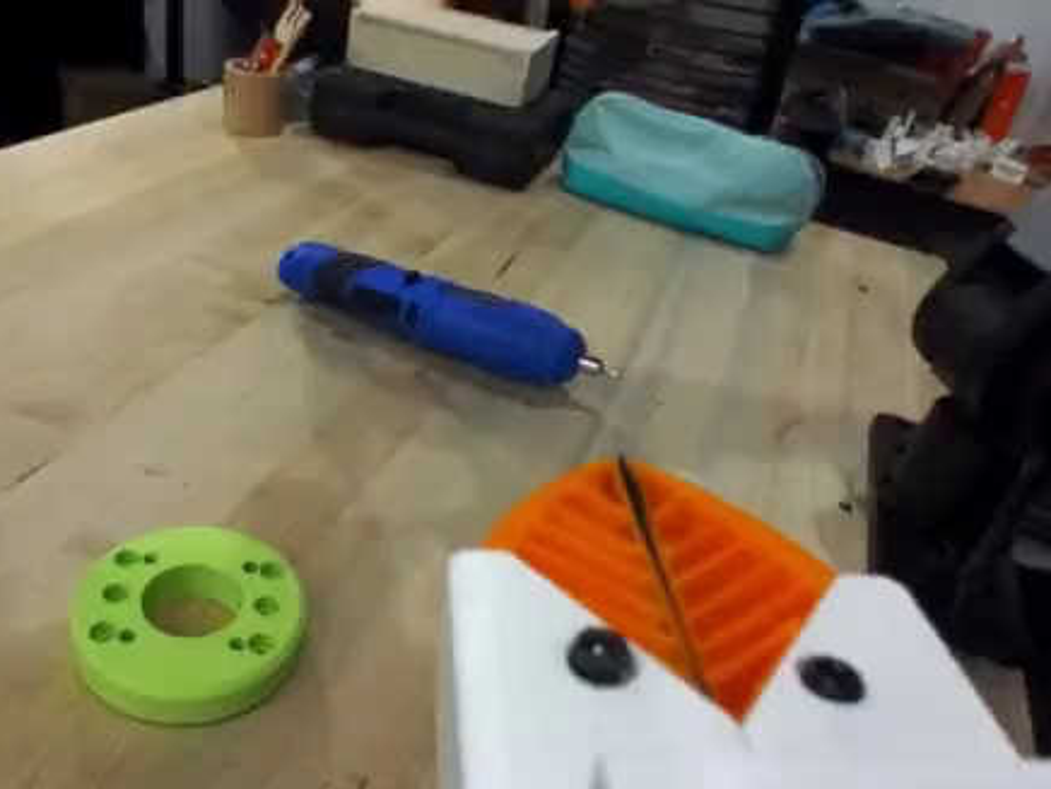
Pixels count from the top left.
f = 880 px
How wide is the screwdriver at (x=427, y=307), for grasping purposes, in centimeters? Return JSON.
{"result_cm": 4.5}
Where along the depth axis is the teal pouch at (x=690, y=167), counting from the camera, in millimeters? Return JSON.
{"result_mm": 816}
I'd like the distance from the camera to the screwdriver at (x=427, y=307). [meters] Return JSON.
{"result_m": 0.541}
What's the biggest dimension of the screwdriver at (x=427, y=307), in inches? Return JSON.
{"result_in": 8.9}
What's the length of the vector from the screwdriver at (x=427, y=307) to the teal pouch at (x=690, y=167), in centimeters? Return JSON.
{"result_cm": 40.9}
